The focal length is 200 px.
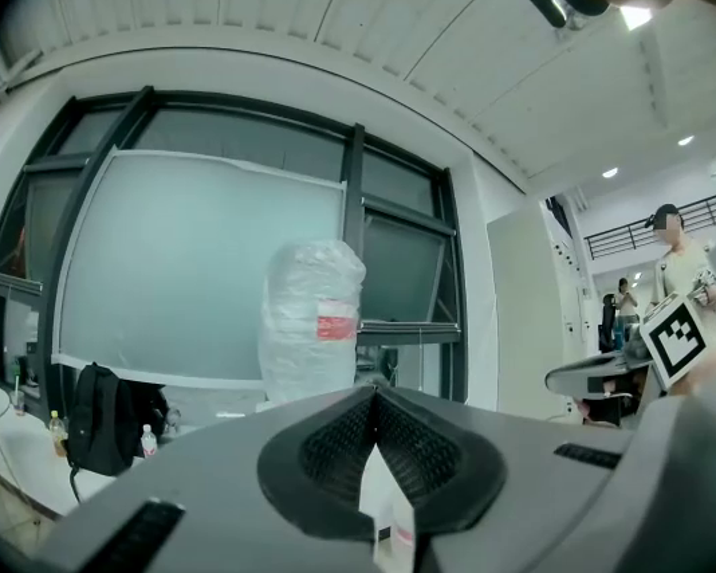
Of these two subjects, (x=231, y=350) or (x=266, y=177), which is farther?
(x=266, y=177)

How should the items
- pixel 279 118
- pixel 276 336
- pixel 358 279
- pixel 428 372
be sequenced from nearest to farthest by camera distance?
pixel 276 336 → pixel 358 279 → pixel 279 118 → pixel 428 372

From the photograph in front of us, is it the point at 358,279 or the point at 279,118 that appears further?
the point at 279,118

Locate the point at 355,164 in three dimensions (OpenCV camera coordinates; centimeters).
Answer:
(-2.2, -83.3, 126.4)

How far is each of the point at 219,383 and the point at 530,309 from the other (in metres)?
1.712

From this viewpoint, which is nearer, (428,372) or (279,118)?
(279,118)

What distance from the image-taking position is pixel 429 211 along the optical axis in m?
1.686

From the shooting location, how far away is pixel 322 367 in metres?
0.450

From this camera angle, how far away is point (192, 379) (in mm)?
783

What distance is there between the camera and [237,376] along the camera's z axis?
34.59 inches

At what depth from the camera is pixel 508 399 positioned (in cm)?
97.0

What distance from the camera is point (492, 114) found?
1.277 meters

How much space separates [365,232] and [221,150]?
1.113 m

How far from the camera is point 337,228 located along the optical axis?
4.014 ft

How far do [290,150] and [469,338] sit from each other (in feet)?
6.087

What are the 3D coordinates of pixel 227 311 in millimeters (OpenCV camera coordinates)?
(-643, 125, 911)

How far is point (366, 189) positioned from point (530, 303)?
1338mm

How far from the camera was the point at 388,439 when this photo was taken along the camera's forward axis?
0.094 metres

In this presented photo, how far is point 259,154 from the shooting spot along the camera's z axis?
1156mm

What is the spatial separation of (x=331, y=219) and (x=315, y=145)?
0.677 meters

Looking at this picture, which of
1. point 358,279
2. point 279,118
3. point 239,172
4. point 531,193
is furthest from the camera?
point 531,193

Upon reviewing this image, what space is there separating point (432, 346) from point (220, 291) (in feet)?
5.071

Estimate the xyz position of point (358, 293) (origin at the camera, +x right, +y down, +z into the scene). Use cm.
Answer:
(0.2, 1.9, 56.7)
